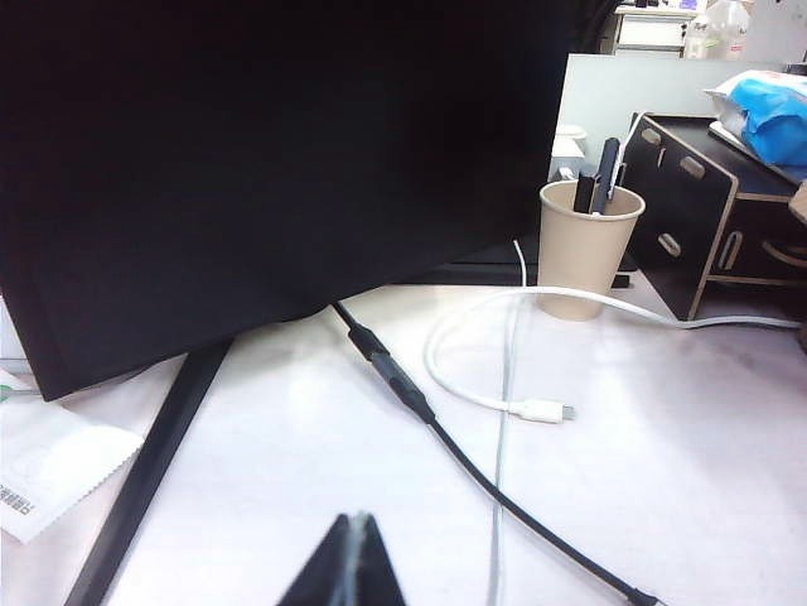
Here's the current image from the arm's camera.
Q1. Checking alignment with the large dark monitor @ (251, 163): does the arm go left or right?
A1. left

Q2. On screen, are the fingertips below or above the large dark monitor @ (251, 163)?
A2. below

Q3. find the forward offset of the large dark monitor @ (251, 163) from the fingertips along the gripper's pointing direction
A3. about 230mm

